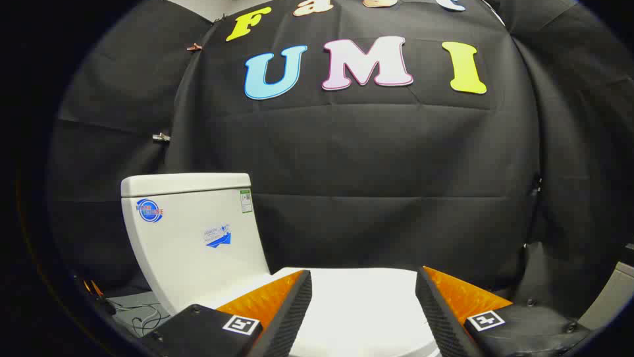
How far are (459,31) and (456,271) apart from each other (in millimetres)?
1343

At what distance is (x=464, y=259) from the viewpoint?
685 millimetres

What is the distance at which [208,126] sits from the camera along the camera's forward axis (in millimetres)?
1019

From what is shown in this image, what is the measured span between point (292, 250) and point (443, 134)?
0.855 m

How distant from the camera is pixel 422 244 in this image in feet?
2.428

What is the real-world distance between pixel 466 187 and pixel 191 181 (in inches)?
34.95

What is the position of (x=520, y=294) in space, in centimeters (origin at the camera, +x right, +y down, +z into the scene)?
(96.4, 70.6, 50.8)

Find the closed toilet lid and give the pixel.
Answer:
(358, 319)

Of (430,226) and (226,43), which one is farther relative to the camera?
(226,43)

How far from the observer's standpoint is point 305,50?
2.756 ft

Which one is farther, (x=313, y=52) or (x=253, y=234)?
(x=313, y=52)

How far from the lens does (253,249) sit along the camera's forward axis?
1.747 feet

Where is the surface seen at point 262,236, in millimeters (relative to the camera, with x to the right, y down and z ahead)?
(-270, 306, 950)

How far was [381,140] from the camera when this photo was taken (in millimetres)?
765

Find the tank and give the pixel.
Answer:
(194,234)

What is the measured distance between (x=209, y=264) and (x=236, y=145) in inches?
27.72

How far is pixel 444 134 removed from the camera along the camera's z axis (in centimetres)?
68.9

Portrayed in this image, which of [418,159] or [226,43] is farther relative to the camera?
[226,43]

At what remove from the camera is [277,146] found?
89.3 centimetres
